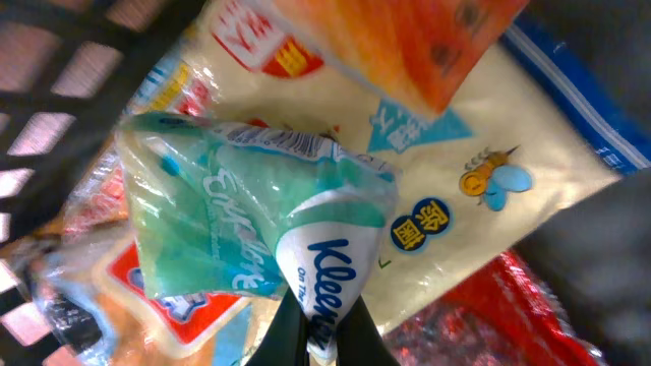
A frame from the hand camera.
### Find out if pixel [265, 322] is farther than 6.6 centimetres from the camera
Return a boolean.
true

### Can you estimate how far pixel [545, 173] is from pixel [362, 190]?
about 6.4 centimetres

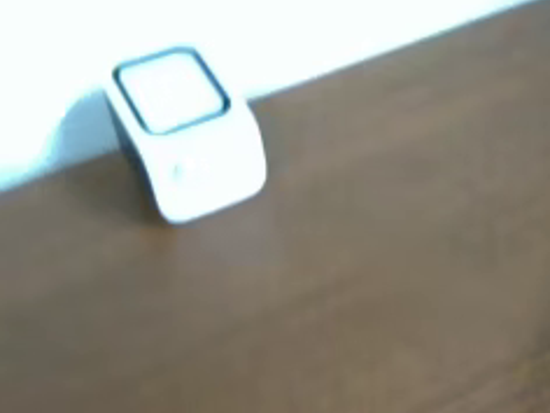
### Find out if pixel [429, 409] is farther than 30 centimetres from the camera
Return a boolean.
true

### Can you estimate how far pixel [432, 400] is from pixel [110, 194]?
about 31.9 centimetres

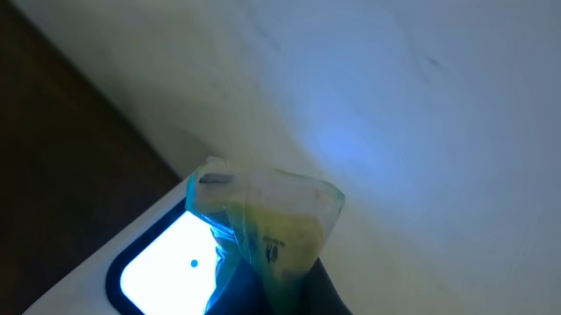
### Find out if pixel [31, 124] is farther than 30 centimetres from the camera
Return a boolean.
false

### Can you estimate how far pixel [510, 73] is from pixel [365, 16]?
about 7.5 centimetres

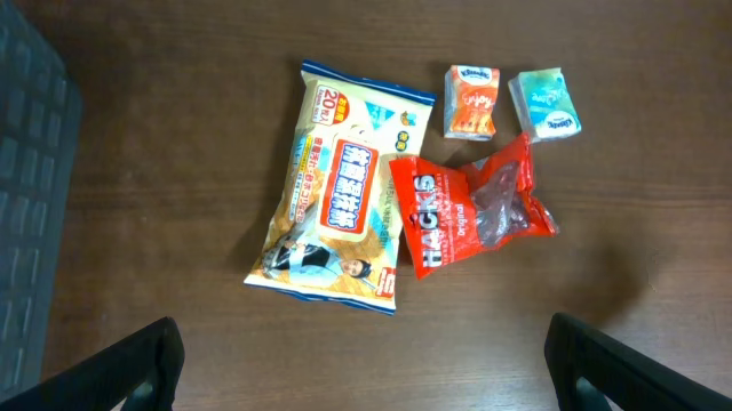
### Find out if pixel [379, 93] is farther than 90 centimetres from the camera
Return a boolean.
false

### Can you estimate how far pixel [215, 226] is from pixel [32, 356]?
about 17.5 centimetres

